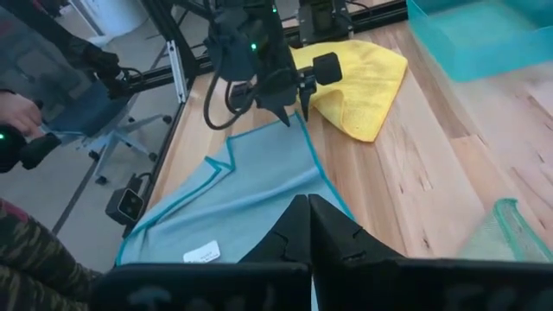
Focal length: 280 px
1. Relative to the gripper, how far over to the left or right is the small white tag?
112mm left.
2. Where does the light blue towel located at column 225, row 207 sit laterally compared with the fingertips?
90mm left.
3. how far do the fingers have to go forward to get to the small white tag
About 222mm.
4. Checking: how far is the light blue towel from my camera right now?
About 433mm.
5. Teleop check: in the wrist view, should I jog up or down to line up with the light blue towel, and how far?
168mm down.
